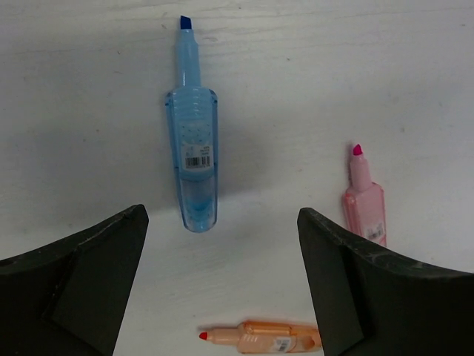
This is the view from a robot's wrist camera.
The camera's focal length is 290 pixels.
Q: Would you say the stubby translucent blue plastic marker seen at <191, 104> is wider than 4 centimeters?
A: no
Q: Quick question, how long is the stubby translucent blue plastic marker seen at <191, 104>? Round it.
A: Lengthwise, the stubby translucent blue plastic marker seen at <191, 104> comes in at around 11 centimeters.
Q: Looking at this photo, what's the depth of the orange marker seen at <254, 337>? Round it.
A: In camera coordinates, the orange marker seen at <254, 337> has a depth of 23 centimeters.
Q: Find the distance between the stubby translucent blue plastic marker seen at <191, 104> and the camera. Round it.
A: The distance from the camera to the stubby translucent blue plastic marker seen at <191, 104> is 15 centimeters.
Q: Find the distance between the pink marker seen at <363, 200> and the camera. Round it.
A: The range from the camera to the pink marker seen at <363, 200> is 20 centimeters.
